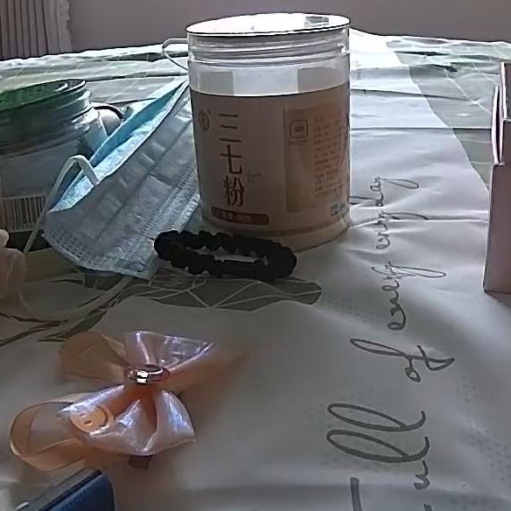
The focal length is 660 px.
Which vertical rule-of-thirds line is the blue face mask @ (129, 196) farther from: right or left?
1. left
2. right

2. right

If one arm comes in from the left edge of the photo and another from the right, which arm is nearer to the peach ribbon bow @ (129, 397), left or right?
1. right
2. left

2. left

Would the blue face mask @ (129, 196) need a longer hook than the peach ribbon bow @ (129, 397) to pull it in to the camera?
1. yes
2. no

1. yes

Which of the two gets the smaller horizontal pixel coordinate, the peach ribbon bow @ (129, 397) or the tan label @ (269, 136)?
1. the peach ribbon bow
2. the tan label

1. the peach ribbon bow

If someone said the peach ribbon bow @ (129, 397) is nearer the camera than the blue face mask @ (129, 196), would they be right or wrong?
1. wrong
2. right

2. right

